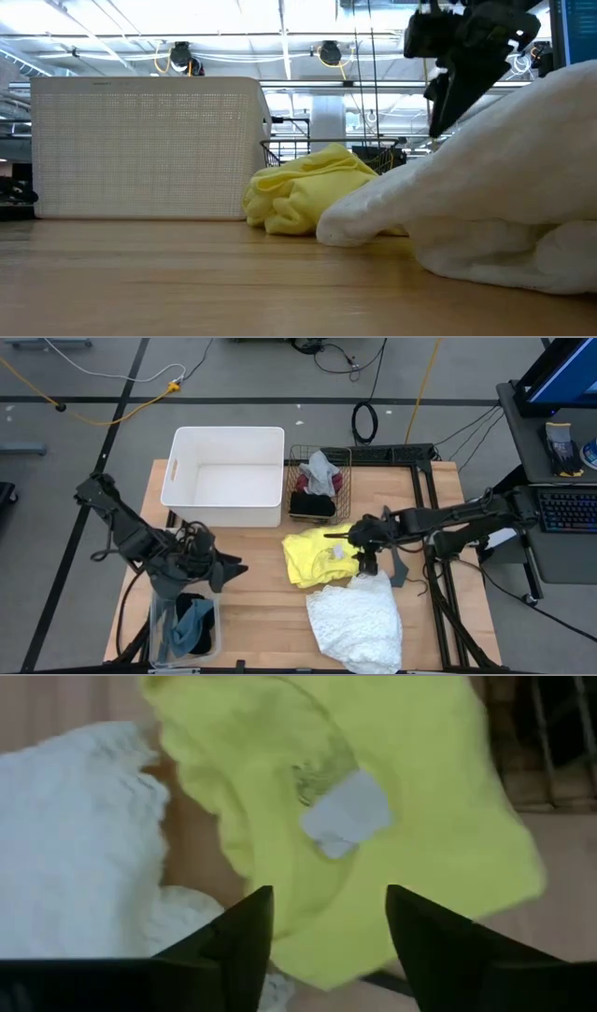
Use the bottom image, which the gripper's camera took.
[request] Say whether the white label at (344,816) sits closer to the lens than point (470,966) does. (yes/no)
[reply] No.
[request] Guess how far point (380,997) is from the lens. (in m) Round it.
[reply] It's about 0.21 meters away.
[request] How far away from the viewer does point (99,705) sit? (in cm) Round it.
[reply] I'd say 26 centimeters.
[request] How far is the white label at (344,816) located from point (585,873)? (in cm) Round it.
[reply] About 18 centimeters.
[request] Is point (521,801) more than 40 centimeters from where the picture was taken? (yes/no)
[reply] No.
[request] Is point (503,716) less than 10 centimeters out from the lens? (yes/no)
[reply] No.
